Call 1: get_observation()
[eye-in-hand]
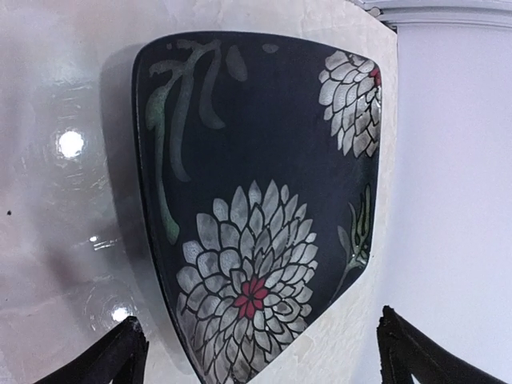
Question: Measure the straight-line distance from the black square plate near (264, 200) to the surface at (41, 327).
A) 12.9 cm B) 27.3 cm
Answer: A) 12.9 cm

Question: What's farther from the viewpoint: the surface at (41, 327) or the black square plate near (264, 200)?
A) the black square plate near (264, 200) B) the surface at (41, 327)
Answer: A) the black square plate near (264, 200)

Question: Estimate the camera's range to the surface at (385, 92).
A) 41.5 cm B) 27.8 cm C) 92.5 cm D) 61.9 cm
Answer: B) 27.8 cm

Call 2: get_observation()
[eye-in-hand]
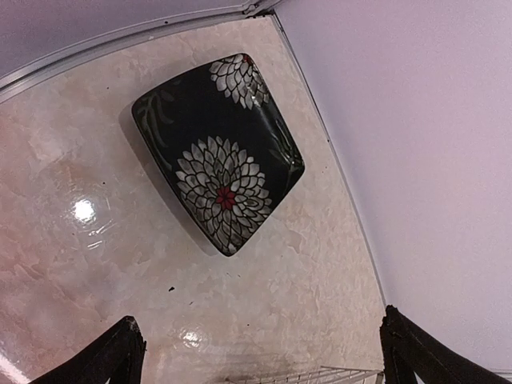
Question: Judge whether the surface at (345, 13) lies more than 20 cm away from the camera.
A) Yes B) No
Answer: A) Yes

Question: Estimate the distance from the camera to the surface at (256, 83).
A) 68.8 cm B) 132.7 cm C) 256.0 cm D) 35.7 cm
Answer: D) 35.7 cm

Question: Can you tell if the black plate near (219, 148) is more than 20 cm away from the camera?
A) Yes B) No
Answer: A) Yes

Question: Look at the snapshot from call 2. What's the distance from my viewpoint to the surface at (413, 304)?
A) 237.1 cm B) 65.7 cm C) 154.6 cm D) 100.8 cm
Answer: B) 65.7 cm

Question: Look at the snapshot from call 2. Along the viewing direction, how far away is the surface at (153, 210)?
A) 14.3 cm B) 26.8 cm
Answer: B) 26.8 cm

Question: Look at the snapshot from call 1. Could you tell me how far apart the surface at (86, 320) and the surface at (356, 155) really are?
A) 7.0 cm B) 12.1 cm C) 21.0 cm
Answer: C) 21.0 cm

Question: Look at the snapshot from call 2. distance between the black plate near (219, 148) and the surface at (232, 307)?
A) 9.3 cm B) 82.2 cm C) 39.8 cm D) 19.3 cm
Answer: D) 19.3 cm

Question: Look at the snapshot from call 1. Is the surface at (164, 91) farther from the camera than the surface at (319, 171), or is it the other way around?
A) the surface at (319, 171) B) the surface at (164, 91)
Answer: A) the surface at (319, 171)

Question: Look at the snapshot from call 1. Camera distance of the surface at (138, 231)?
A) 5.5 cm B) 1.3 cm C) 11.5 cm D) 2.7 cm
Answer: C) 11.5 cm

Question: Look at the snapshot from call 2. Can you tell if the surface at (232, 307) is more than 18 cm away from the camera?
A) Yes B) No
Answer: A) Yes

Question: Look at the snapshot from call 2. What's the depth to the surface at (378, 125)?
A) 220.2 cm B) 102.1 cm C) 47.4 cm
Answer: C) 47.4 cm

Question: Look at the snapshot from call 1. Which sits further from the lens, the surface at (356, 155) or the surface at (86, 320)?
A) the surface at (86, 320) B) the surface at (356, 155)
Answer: B) the surface at (356, 155)

